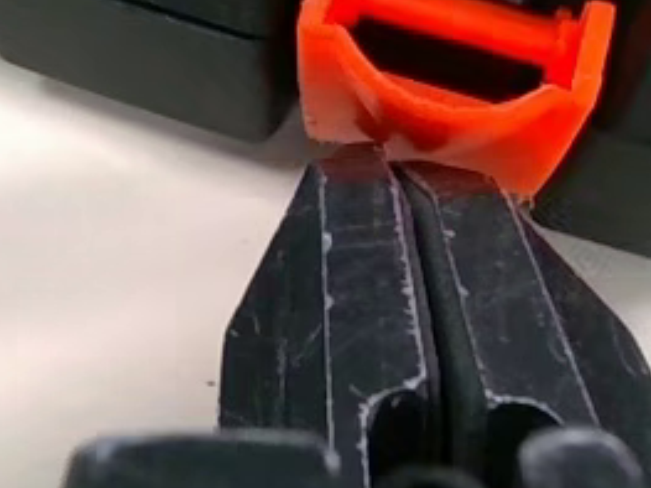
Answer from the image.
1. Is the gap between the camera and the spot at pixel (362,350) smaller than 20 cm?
Yes
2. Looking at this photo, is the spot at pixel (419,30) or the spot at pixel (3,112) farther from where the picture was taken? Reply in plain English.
Between the spot at pixel (419,30) and the spot at pixel (3,112), the object deeper in the scene is the spot at pixel (3,112).
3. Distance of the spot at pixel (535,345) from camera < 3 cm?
No
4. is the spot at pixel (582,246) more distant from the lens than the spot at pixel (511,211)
Yes
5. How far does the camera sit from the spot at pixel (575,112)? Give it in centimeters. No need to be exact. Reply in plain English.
Looking through the camera, the spot at pixel (575,112) is about 9 cm away.
